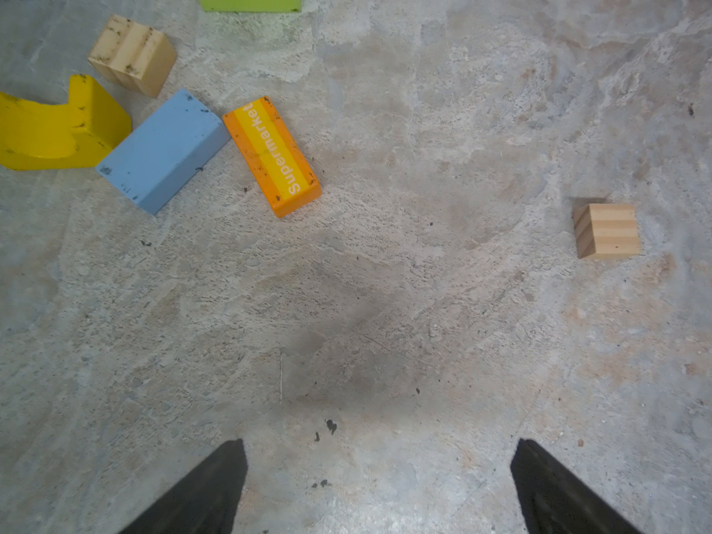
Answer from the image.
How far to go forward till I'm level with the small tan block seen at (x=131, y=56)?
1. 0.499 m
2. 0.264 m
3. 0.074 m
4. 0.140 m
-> 4.
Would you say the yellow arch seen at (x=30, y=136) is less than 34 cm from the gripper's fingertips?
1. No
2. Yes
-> 2.
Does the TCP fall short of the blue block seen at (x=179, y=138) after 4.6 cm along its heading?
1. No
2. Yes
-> 2.
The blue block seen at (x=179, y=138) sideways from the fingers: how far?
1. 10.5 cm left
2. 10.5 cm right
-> 1.
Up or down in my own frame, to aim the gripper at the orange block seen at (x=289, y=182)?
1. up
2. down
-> 1.
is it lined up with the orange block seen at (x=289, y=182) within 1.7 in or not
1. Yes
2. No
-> 2.
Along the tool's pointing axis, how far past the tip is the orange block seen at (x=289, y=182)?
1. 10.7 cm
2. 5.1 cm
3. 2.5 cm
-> 1.
